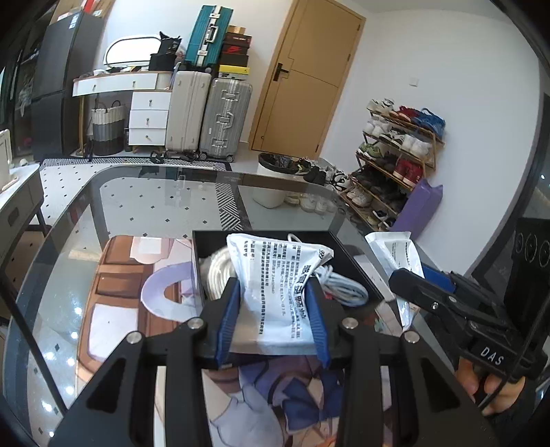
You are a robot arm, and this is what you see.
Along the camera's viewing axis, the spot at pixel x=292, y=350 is 0.10m out.
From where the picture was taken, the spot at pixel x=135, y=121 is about 1.33m away.
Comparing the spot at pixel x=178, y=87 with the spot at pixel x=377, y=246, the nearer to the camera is the spot at pixel x=377, y=246.
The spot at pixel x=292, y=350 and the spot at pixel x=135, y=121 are 1.95m apart.
